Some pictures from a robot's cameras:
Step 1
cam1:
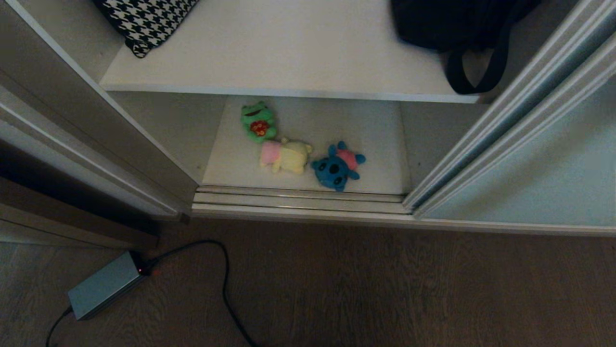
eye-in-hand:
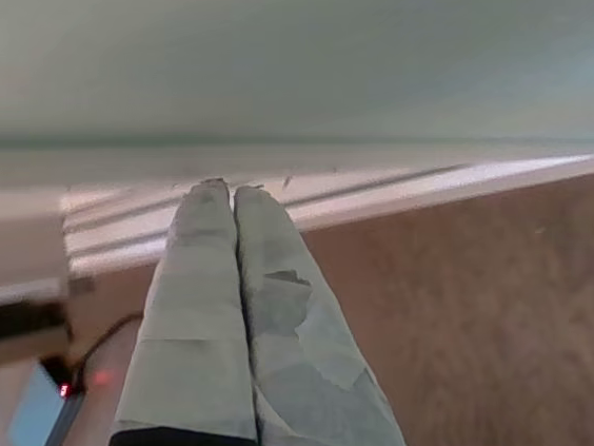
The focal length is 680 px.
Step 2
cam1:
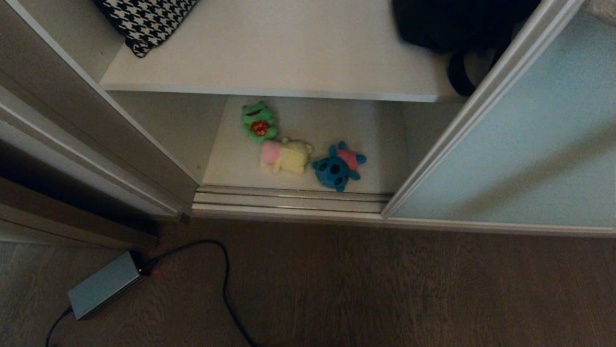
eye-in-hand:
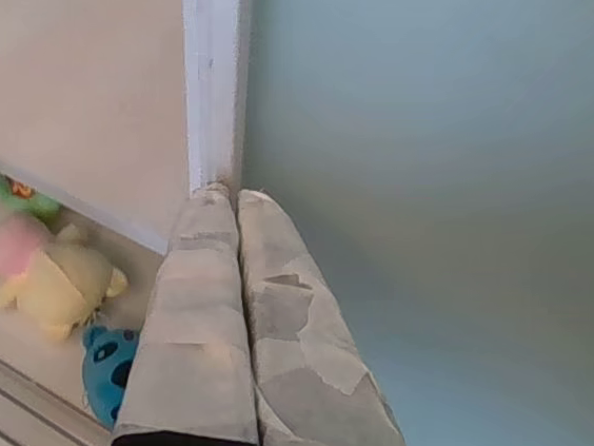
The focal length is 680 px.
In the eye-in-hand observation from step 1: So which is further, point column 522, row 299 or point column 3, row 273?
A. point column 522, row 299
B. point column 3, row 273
B
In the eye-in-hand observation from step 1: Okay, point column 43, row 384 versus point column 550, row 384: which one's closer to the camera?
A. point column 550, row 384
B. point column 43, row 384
A
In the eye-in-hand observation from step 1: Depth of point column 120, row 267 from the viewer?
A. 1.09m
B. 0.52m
A
